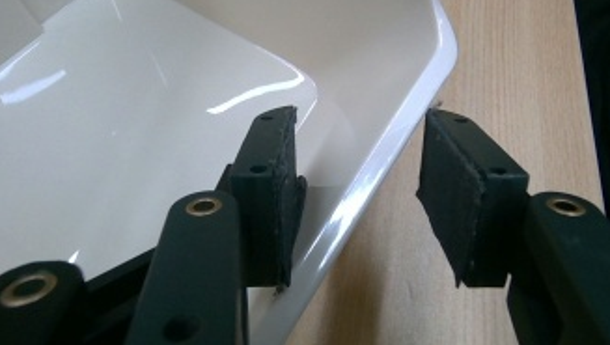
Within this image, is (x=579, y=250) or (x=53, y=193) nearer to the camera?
(x=579, y=250)

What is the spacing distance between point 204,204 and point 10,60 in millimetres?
157

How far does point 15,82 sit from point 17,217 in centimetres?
6.3

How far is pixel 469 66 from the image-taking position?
0.172 m

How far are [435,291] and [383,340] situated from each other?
0.024 metres

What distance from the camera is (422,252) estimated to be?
0.139 m

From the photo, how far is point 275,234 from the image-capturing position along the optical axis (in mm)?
80

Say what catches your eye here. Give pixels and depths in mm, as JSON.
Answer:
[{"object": "box", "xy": [125, 116], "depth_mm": 167}]

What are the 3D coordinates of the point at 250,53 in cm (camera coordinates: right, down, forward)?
(-2.3, -5.2, 17.6)

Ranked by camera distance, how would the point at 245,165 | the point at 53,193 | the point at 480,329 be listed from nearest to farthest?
the point at 245,165
the point at 480,329
the point at 53,193

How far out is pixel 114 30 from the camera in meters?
0.184

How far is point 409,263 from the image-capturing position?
0.138m

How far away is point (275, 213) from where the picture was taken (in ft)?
0.259

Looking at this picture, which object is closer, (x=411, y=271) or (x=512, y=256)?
(x=512, y=256)

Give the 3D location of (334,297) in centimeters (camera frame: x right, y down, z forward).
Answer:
(1.0, 4.1, 13.4)

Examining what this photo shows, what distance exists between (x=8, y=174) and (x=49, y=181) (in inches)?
0.62

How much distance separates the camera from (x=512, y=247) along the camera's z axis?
0.078m

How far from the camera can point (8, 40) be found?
174 millimetres
